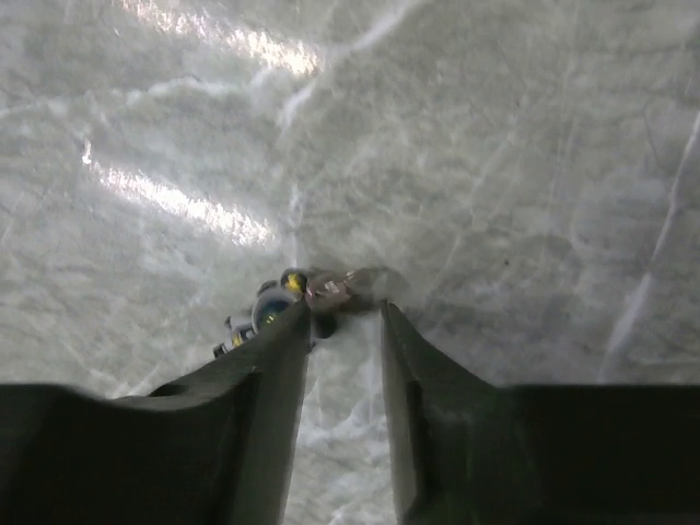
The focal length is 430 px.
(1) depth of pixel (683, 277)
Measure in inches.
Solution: 6
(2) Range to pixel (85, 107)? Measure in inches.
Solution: 7
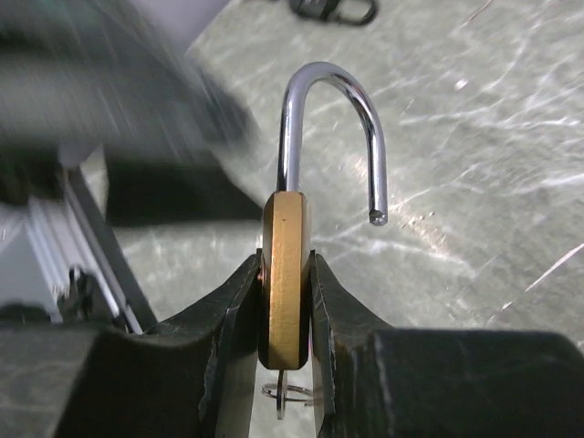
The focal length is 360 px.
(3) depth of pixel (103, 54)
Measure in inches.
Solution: 3
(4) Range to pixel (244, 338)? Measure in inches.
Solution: 4
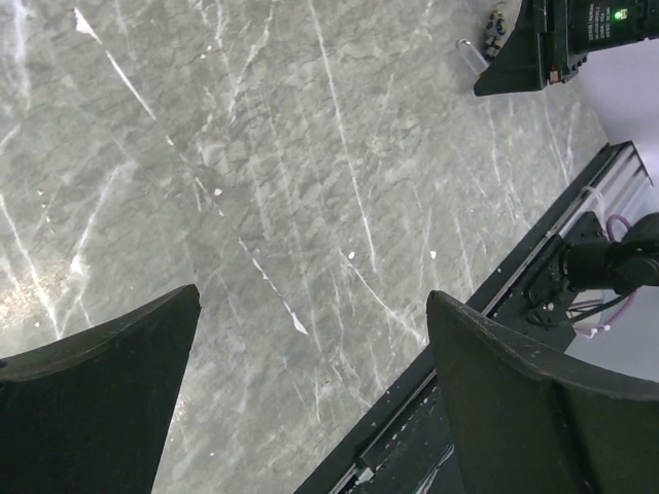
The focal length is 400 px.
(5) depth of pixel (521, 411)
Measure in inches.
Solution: 3
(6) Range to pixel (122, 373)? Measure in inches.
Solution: 4
